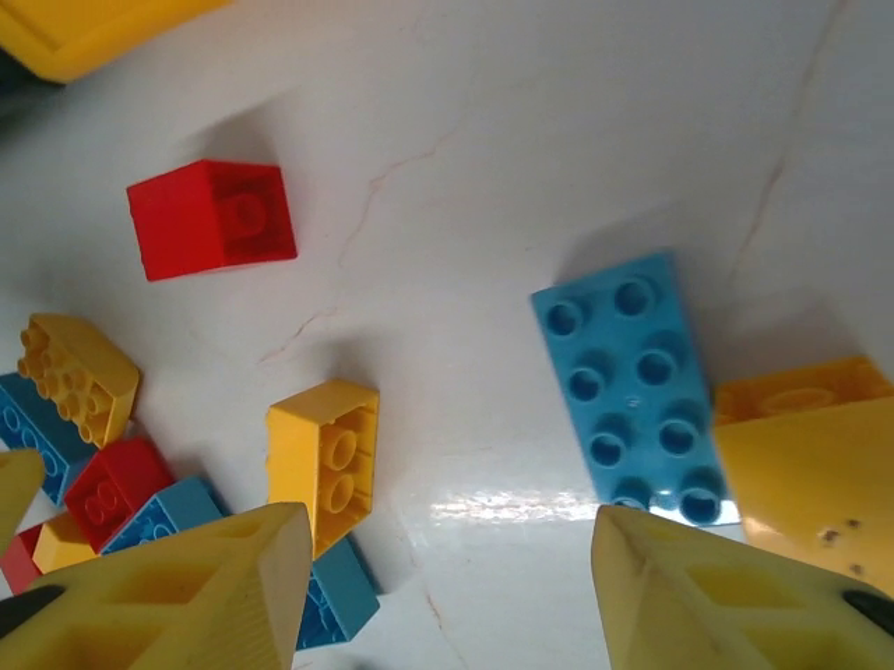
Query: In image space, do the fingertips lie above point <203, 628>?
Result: Yes.
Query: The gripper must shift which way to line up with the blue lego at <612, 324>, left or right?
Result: Right.
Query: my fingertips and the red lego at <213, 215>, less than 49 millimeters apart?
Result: No.
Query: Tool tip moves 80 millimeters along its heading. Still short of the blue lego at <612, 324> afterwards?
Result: No.
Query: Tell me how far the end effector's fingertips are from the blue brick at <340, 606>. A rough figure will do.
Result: 11 centimeters.
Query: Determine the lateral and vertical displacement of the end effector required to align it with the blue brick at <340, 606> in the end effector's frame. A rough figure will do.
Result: 4 centimeters to the left, 9 centimeters down.
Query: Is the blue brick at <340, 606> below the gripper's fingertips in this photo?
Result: Yes.
